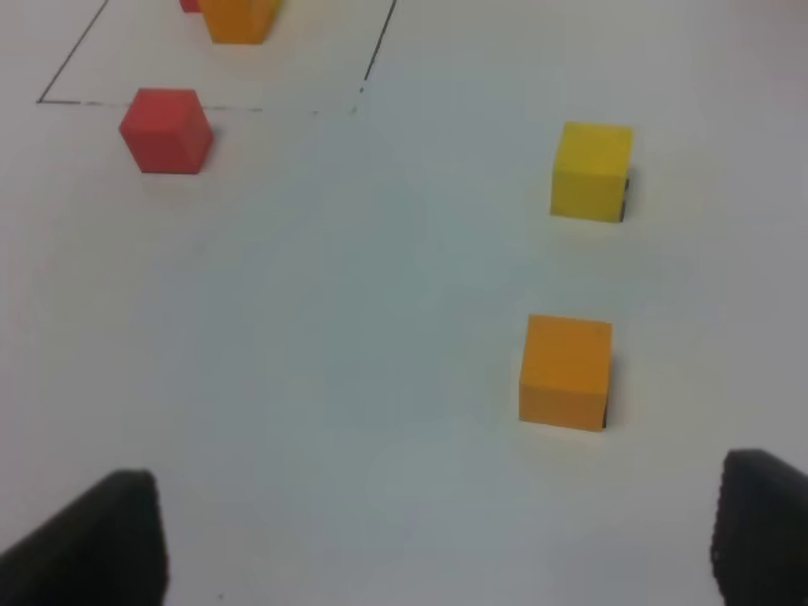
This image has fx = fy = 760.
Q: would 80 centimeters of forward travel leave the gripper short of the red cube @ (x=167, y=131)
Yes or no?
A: No
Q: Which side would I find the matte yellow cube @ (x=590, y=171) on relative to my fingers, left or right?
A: My answer: right.
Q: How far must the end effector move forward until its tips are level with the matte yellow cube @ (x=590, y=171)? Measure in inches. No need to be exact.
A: Approximately 12 inches.
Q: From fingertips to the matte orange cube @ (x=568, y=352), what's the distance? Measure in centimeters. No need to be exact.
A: The gap is 24 centimeters.
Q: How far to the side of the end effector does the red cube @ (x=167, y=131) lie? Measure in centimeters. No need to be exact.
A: Estimate: 14 centimeters left.
